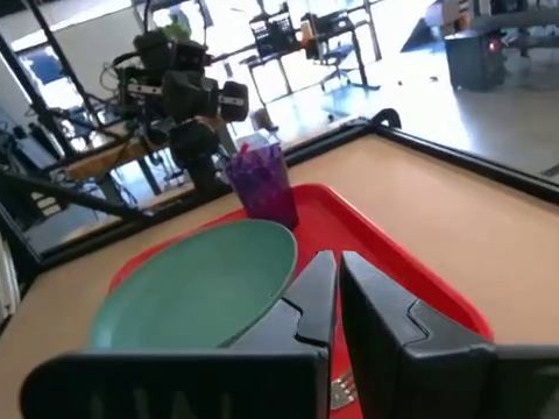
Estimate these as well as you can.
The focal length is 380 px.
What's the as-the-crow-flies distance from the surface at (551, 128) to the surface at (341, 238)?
278 centimetres
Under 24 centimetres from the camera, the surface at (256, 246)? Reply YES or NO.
NO
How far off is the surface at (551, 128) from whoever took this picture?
251 centimetres
